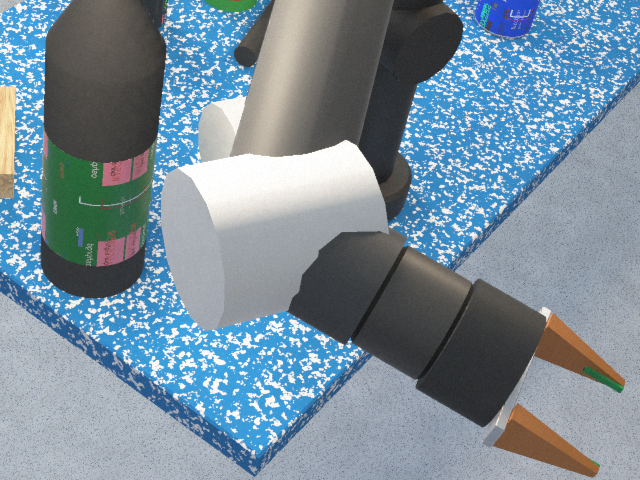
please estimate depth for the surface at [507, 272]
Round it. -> 2.3 m
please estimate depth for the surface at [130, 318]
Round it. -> 1.1 m
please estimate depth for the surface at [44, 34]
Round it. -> 1.3 m
